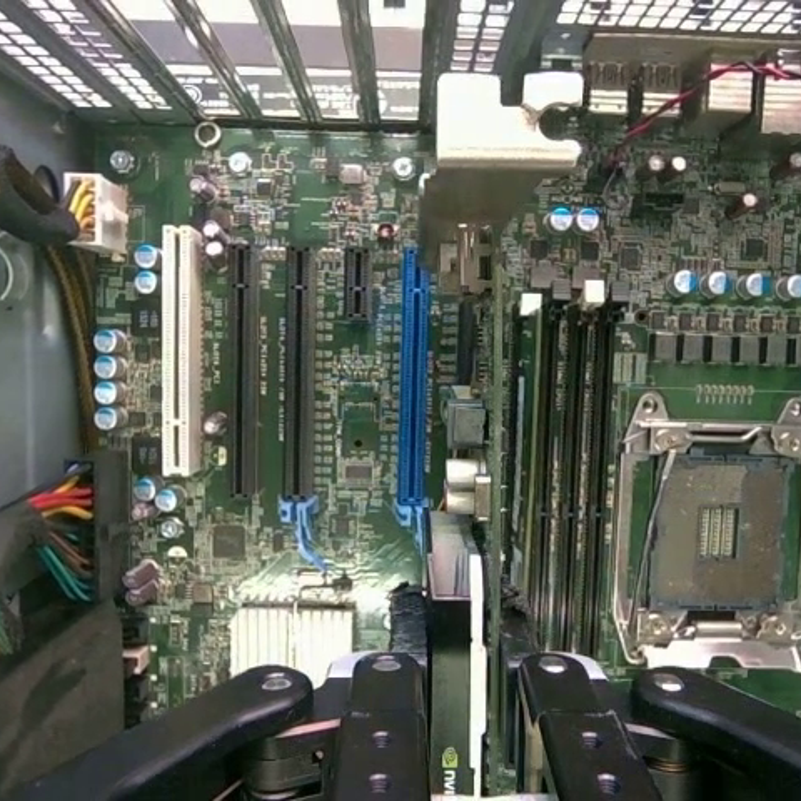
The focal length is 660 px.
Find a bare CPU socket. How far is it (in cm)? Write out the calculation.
Position in the image: (718, 534)
Opposite edges: (712, 610), (727, 456)
Apparent span = √((727 - 712)² + (610 - 456)²) = 155 px
Actual span ≈ 5.9 cm
Depth = focal length · actual span / apparent span = 660 · 5.9 / 155 = 25.1 cm
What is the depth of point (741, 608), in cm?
24.6
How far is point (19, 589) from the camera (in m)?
0.18
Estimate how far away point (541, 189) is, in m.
0.23
